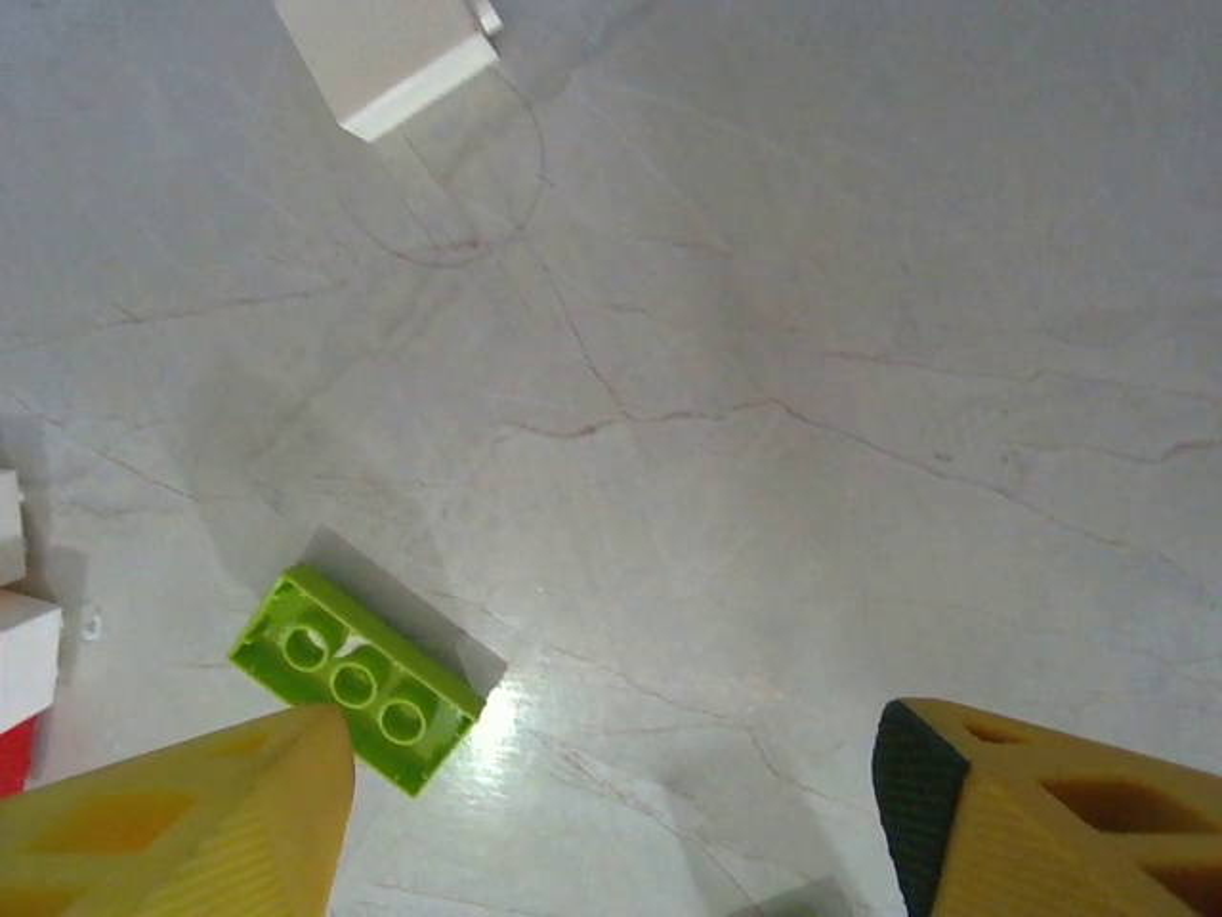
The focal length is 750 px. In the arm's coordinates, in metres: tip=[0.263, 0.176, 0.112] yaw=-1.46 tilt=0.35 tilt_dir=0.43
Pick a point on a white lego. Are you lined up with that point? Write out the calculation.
White lego: pixel (31, 621)
Going straight down, the gripper lands at: (656, 547)
Error right in the image ≈ -0.172 m
Error up in the image ≈ -0.021 m
Image right, in the arm's axes = (cos(yaw), sin(yaw)) = (cos(-1.46), sin(-1.46)) = (0.111, -0.994)
Image up, in the arm's axes = (-sin(yaw), cos(yaw)) = (0.994, 0.111)
Move = error right · image right + error up · image up = -0.172 · (0.111, -0.994) + (-0.021) · (0.994, 0.111) = (-0.040, 0.169) m
Target = tip + move = (0.263, 0.176) + (-0.040, 0.169) = (0.223, 0.345) m
Distance to move = √((-0.040)² + 0.169²) = 0.174 m
Lined up (within 0.02 m)? 0.174 ≥ 0.02, so no
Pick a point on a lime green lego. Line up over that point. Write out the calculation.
Lime green lego: pixel (312, 644)
Going straight down, the gripper lands at: (656, 547)
Error right in the image ≈ -0.093 m
Error up in the image ≈ -0.027 m
Image right, in the arm's axes = (cos(yaw), sin(yaw)) = (cos(-1.46), sin(-1.46)) = (0.111, -0.994)
Image up, in the arm's axes = (-sin(yaw), cos(yaw)) = (0.994, 0.111)
Move = error right · image right + error up · image up = -0.093 · (0.111, -0.994) + (-0.027) · (0.994, 0.111) = (-0.037, 0.089) m
Target = tip + move = (0.263, 0.176) + (-0.037, 0.089) = (0.226, 0.265) m
Distance to move = √((-0.037)² + 0.089²) = 0.096 m
Lined up before the move (within 0.02 m)? 0.096 ≥ 0.02, so no
